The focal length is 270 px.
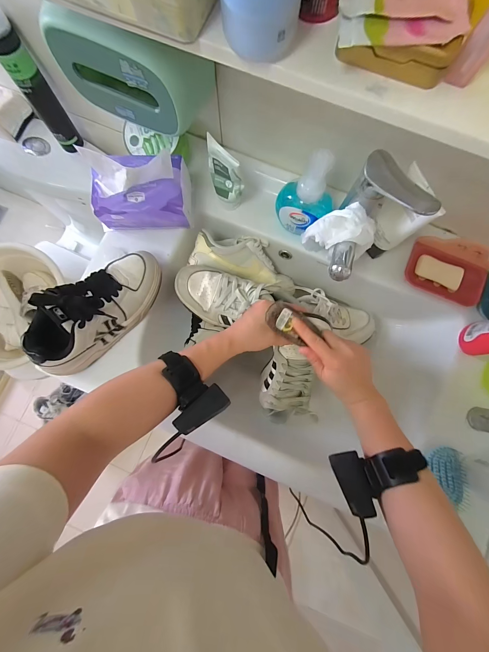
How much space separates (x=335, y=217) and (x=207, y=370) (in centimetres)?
26.6

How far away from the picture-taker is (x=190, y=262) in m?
0.514

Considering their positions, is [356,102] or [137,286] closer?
[356,102]

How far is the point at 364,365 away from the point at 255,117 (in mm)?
458

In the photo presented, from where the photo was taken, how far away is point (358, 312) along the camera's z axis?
582 millimetres

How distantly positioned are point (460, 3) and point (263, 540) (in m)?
0.615

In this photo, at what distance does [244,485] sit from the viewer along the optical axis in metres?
0.551

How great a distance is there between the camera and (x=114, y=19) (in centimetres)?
24.4

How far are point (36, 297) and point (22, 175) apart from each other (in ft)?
2.135

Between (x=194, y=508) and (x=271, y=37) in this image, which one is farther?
(x=194, y=508)

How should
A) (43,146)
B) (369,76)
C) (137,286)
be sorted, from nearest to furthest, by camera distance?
(369,76)
(137,286)
(43,146)

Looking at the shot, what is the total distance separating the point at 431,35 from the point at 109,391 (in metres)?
0.413

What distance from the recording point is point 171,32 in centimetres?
23.2

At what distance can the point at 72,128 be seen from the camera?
0.599 metres

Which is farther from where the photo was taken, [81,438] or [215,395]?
[215,395]

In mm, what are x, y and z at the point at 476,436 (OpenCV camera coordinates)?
(383, 182, 443)

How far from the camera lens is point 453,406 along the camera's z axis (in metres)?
0.459

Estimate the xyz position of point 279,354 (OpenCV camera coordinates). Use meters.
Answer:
(0.056, 0.045, 0.431)

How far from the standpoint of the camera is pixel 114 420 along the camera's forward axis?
0.911 ft

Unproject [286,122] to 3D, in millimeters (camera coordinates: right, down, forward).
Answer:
(74, -361, 474)

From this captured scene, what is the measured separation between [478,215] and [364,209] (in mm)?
245

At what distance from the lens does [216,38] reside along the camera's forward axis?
0.244 m

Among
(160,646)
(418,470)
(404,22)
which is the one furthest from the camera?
(418,470)
